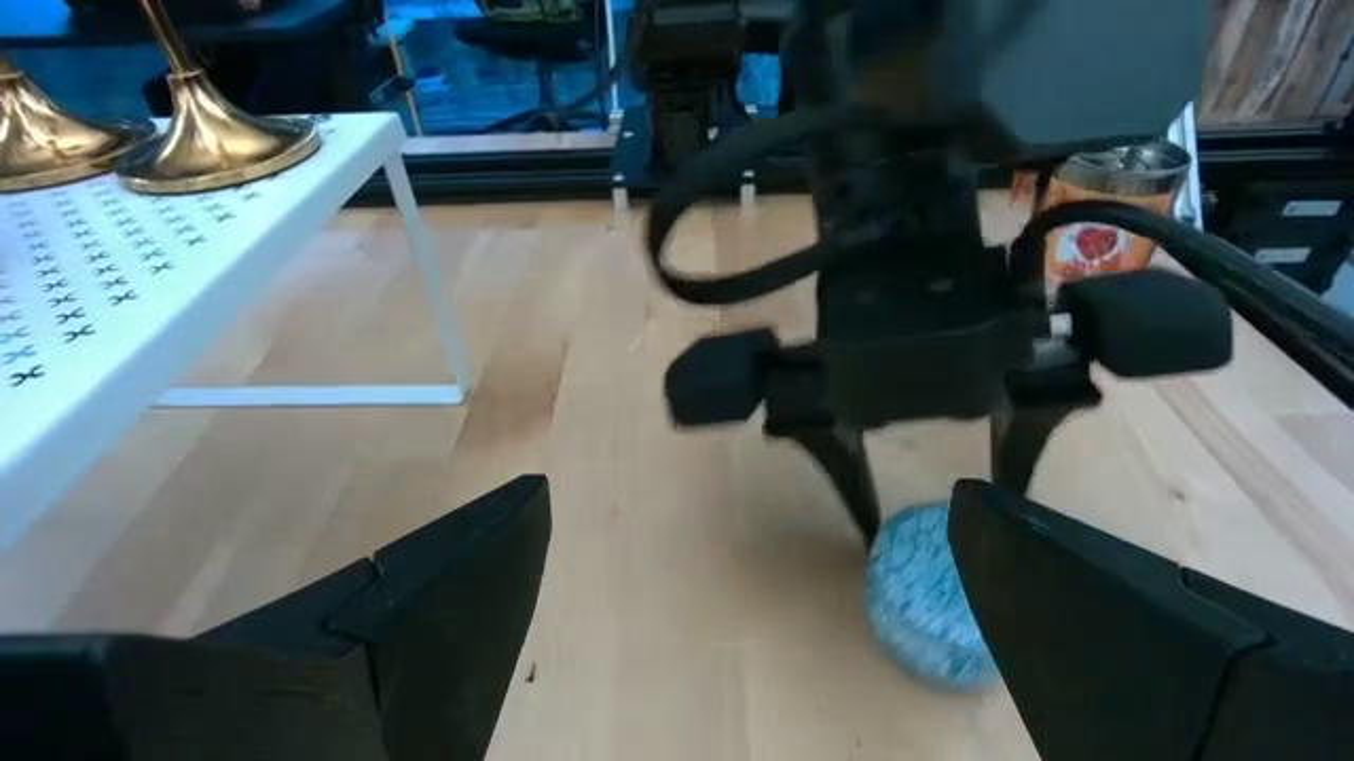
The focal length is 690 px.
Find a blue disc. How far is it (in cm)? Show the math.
Location: (919, 611)
Edges: (895, 517), (945, 685)
Apparent span = √((945 - 895)² + (685 - 517)²) = 175 px
Physical span ≈ 6.2 cm
Distance = focal length · physical span / apparent span = 690 · 6.2 / 175 = 24.4 cm
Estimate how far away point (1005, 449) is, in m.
0.26
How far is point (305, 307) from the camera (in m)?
0.47
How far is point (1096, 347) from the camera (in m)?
0.23
